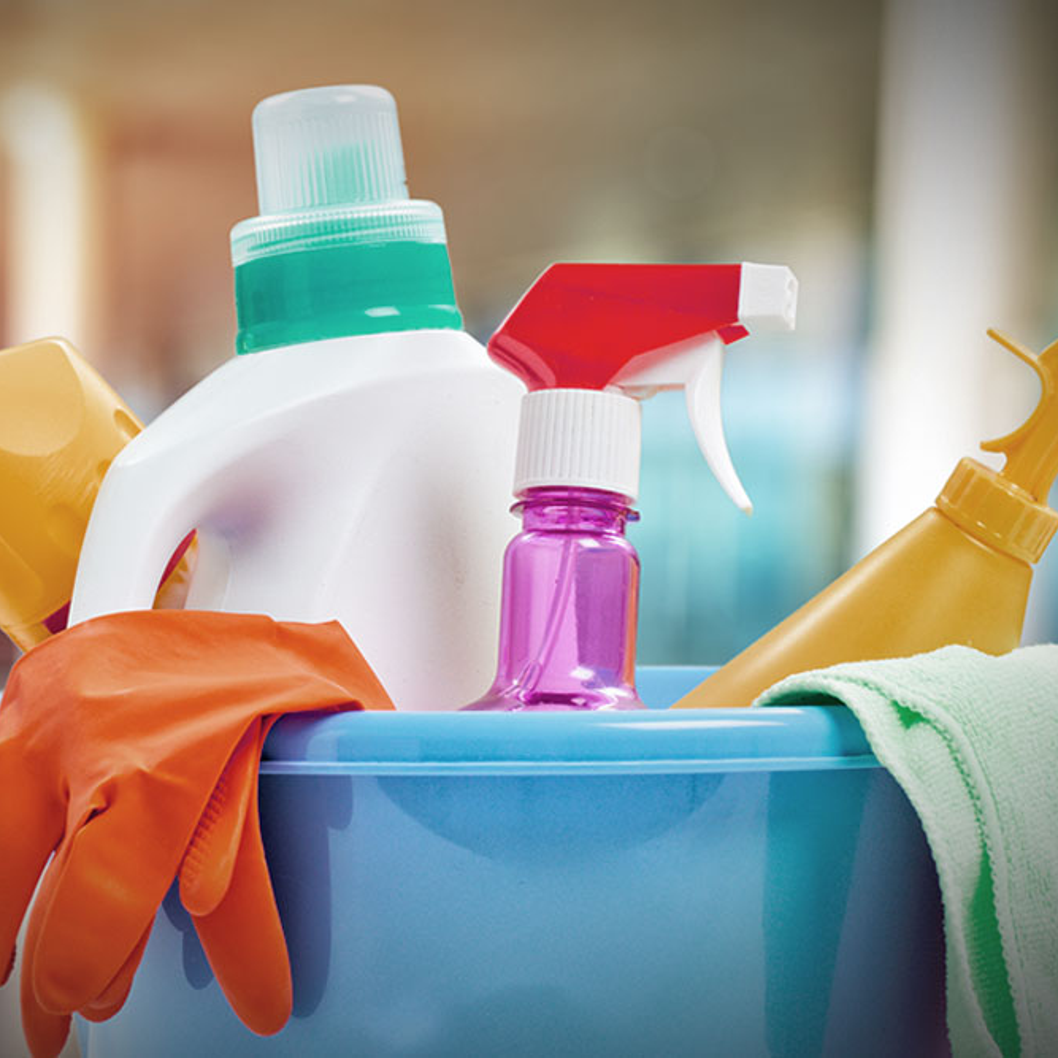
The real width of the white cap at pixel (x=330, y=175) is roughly 5.4 cm.
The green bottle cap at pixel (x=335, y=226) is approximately 7.8 cm in width.
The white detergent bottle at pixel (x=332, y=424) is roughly 12.8 cm across.
